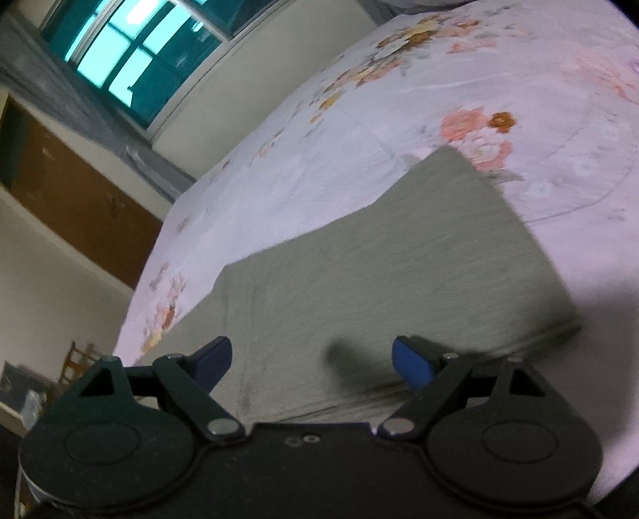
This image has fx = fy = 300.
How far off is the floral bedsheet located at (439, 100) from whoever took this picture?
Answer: 29.8 centimeters
